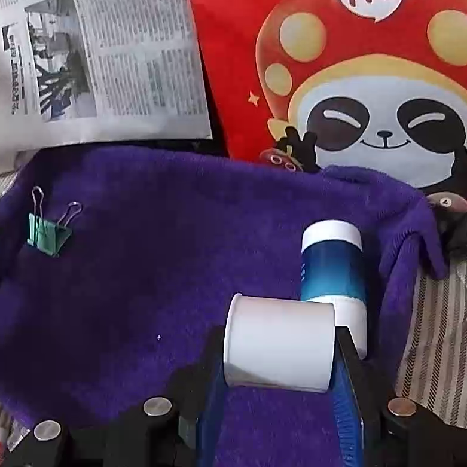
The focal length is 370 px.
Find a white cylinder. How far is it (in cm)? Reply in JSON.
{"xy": [280, 342], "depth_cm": 9.9}
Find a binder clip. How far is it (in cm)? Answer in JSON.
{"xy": [48, 234], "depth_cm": 25.2}
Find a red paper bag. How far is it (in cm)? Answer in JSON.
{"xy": [409, 11], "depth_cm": 14.2}
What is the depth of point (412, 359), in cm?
19.5
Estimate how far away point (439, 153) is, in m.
0.201
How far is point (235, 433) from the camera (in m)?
0.176
